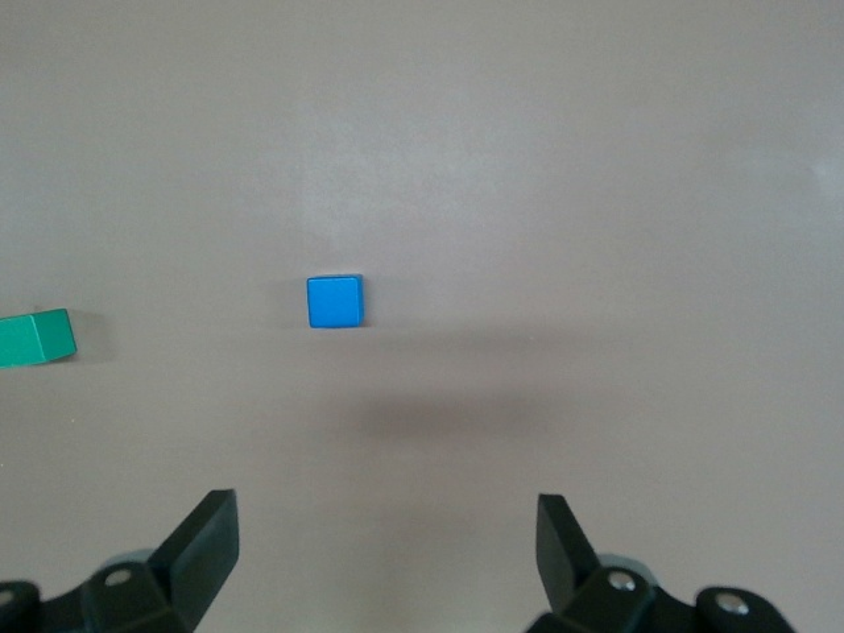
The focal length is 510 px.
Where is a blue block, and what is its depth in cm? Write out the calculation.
Pixel: (335, 300)
Endpoints: (308, 303), (364, 300)
Span in pixels = sqrt((364 - 308)^2 + (303 - 300)^2) = 56 px
Physical span: about 5.5 cm
Depth = focal length * physical span / span in pixels = 510 * 5.5 / 56 = 50.1 cm
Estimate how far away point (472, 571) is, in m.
0.597
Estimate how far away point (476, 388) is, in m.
0.564
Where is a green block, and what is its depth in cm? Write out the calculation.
Pixel: (33, 338)
Endpoints: (32, 314), (39, 364)
Span in pixels = sqrt((39 - 32)^2 + (364 - 314)^2) = 50 px
Physical span: about 5.0 cm
Depth = focal length * physical span / span in pixels = 510 * 5.0 / 50 = 51.0 cm
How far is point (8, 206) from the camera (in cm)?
52.8
